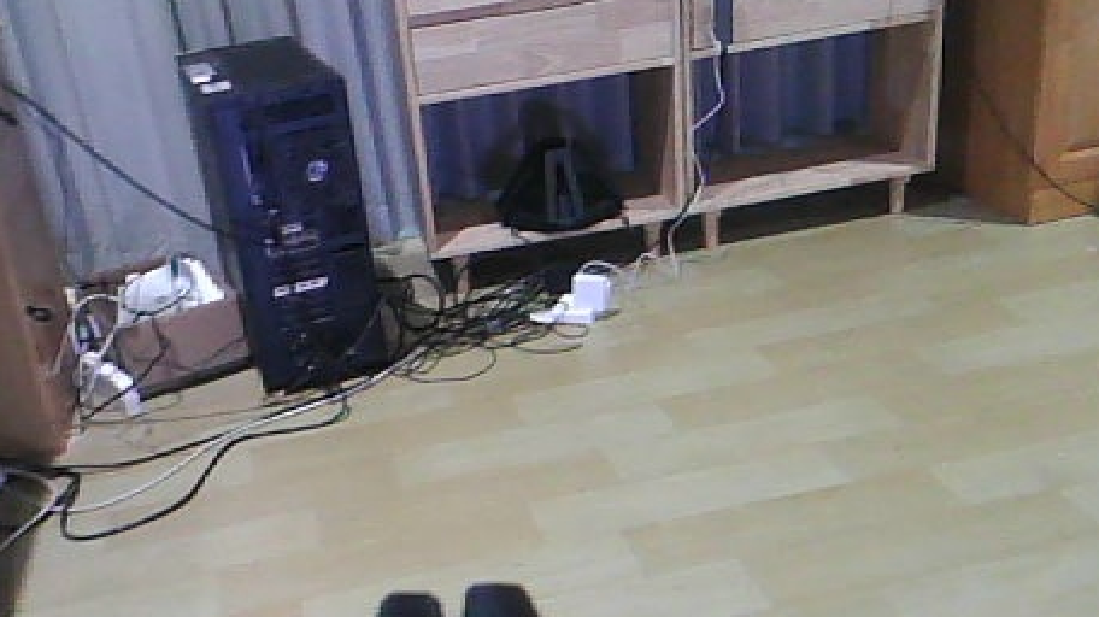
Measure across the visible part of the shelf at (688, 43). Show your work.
Physical span ≈ 117.4 cm
Opposite edges: (406, 57), (940, 32)
Apparent span = √((940 − 406)² + (57 − 32)²) = 535 px
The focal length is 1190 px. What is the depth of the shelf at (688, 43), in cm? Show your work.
Depth = focal length × physical span ÷ apparent span = 1190 × 117.4 ÷ 535 = 261.1 cm
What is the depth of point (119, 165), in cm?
276.5
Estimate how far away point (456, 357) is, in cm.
237.3
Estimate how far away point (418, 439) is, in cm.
208.8
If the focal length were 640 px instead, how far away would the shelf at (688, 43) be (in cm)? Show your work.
Depth = focal length × physical span ÷ apparent span = 640 × 117.4 ÷ 535 = 140.4 cm
